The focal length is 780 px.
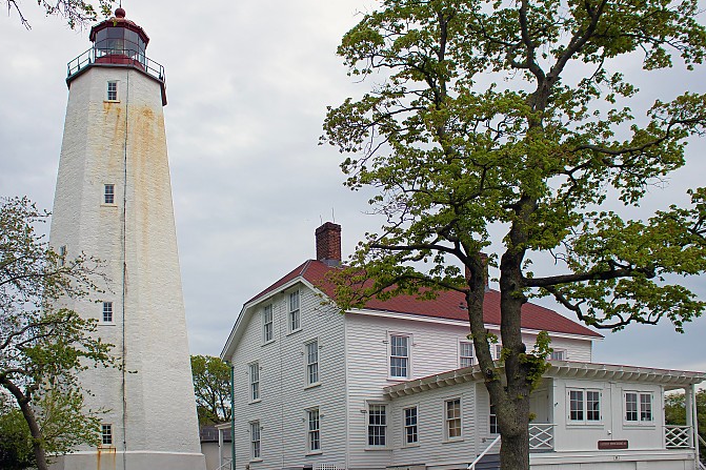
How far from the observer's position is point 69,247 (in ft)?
103

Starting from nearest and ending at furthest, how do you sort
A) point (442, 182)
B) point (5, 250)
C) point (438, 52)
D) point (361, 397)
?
point (442, 182)
point (438, 52)
point (5, 250)
point (361, 397)

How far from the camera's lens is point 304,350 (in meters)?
29.4

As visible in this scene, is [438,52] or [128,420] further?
[128,420]

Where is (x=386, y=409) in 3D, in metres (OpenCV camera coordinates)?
(1.18, 6.11, 27.37)

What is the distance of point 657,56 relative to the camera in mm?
16784

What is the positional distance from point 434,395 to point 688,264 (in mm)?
13724

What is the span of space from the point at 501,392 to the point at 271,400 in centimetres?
1851

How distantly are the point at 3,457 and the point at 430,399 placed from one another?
14.3 metres

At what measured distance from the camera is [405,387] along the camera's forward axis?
2627 centimetres

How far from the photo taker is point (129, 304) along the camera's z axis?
101ft

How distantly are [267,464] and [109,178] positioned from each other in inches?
523

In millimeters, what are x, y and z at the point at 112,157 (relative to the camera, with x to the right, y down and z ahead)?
(-10002, -3231, 32408)

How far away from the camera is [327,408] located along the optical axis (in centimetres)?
2756

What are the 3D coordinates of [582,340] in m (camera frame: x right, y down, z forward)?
(9.55, 4.38, 32.81)

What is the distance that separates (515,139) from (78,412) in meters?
19.3

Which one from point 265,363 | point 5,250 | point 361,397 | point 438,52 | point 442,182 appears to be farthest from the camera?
point 265,363

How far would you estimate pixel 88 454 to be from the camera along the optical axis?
1149 inches

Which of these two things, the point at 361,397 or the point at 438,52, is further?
the point at 361,397

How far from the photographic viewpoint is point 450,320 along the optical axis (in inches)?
1142

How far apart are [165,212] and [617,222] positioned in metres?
22.8

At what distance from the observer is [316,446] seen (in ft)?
92.8

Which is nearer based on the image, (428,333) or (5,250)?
(5,250)
